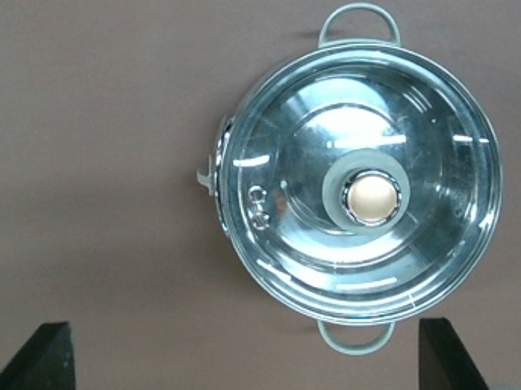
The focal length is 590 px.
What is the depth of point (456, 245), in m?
0.531
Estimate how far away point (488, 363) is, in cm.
64.0
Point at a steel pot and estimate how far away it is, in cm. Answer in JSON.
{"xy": [350, 179], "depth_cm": 45.5}
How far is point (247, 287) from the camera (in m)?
0.629
